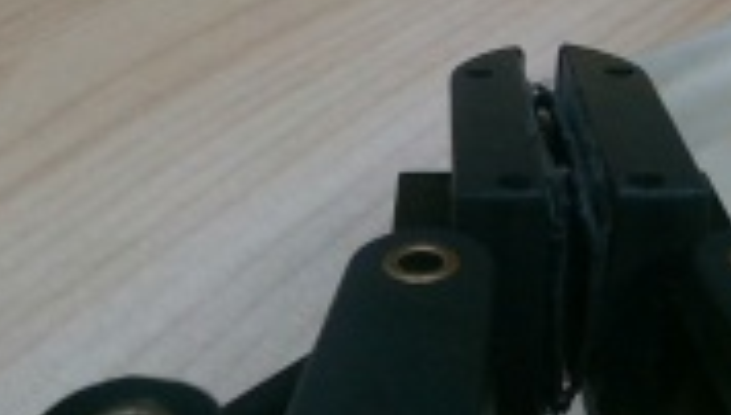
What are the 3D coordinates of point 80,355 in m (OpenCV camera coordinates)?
(-0.041, 0.021, 0.138)

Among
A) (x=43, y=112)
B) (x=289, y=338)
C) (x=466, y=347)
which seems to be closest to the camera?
(x=466, y=347)

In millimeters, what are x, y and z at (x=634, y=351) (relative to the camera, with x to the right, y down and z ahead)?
(26, 14, 83)

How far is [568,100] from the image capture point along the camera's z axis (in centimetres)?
10.1

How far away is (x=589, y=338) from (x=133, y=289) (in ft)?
0.266

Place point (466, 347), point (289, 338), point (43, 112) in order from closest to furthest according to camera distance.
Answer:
point (466, 347), point (289, 338), point (43, 112)

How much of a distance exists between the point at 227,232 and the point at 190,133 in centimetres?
2.0

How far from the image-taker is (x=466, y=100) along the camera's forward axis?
0.099m

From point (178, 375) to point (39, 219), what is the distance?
0.036m

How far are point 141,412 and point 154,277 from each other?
0.078 meters

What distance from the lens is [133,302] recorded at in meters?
0.142

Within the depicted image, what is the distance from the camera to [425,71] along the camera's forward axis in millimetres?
158

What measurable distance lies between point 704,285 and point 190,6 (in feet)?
0.400

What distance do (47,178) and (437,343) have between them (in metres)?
0.103

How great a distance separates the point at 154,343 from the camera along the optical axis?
0.454 feet

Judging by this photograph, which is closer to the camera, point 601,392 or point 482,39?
point 601,392

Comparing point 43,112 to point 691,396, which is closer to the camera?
point 691,396

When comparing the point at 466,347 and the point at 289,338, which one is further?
the point at 289,338

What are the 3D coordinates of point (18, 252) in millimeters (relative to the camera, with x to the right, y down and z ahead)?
(-53, 7, 147)

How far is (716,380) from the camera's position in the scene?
2.73 inches

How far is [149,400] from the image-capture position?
0.224 ft

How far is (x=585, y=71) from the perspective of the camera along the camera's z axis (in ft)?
0.332

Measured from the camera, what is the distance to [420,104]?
155mm
